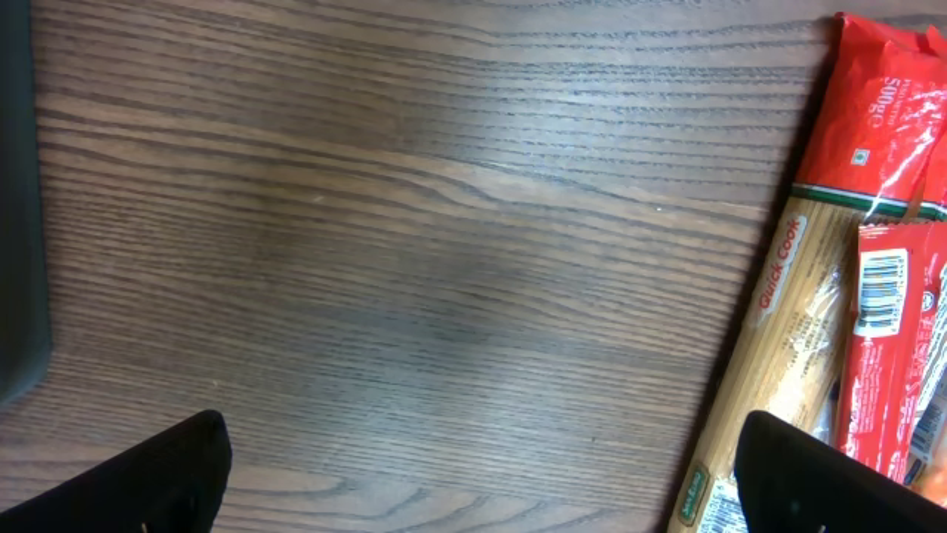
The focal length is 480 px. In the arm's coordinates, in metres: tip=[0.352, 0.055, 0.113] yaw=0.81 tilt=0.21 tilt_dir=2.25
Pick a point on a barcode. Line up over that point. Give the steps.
Barcode: at (884, 289)
Spot straight below the gripper: (465, 277)
Error right in the picture: about 0.151 m
Error up in the picture: about 0.008 m, after correcting for the viewing angle (in raw pixels, the point is below the landing spot)
Picture right, in the arm's axes = (cos(yaw), sin(yaw)) = (cos(0.81), sin(0.81)) = (0.689, 0.724)
Picture up, in the arm's axes = (-sin(yaw), cos(yaw)) = (-0.724, 0.689)
Move = error right * picture right + error up * picture up = 0.151 * (0.689, 0.724) + 0.008 * (-0.724, 0.689) = (0.098, 0.115) m
Target = tip + move = (0.352, 0.055) + (0.098, 0.115) = (0.450, 0.170) m
Length of the move = sqrt(0.098^2 + 0.115^2) = 0.151 m
Lined up already (within 0.02 m)? 0.151 >= 0.02, so no
